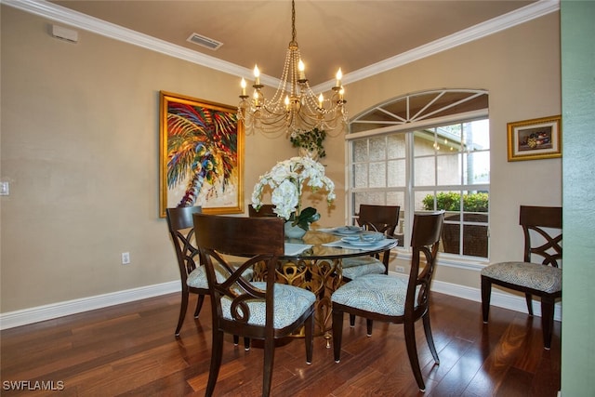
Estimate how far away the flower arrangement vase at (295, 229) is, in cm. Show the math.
Opposite edges: (284, 231), (306, 231)
True size: about 15.7 cm
Size in the image = 306 - 284 = 22 px
Focal length: about 300 px
Depth = focal length * true size / size in the image = 300 * 15.7 / 22 = 214.1 cm
